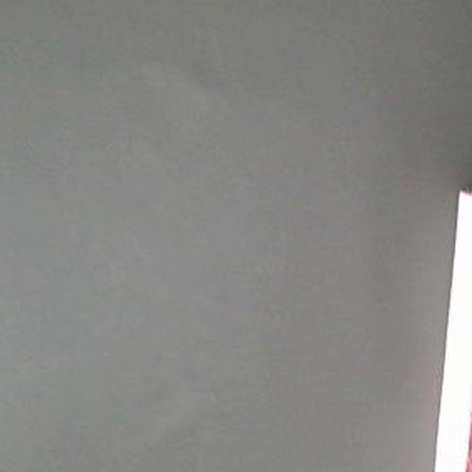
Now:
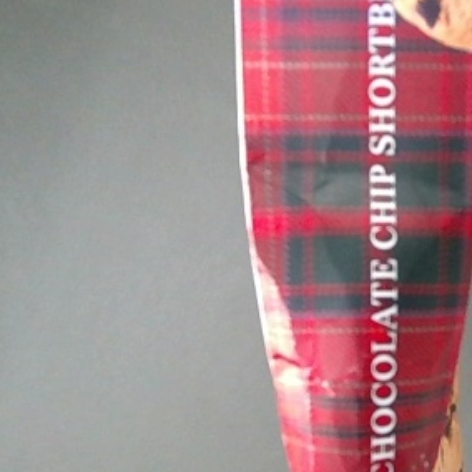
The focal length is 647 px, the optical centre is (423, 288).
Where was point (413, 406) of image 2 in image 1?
moved
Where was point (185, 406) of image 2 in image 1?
out of view
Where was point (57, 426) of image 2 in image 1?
out of view
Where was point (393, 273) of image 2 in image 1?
moved
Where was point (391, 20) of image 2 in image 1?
moved
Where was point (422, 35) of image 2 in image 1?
moved
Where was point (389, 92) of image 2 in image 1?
moved
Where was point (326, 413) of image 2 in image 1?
moved
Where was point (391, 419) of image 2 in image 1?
moved
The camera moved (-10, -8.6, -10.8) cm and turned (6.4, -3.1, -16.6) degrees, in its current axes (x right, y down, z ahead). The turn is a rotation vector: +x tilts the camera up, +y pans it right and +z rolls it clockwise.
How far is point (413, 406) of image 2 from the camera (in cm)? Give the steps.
In image 1: it moved, so can't triangulate
Depth ≈ 9.2 cm
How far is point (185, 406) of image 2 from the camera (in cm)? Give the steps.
In image 1: out of view, so can't triangulate
Depth ≈ 48.4 cm
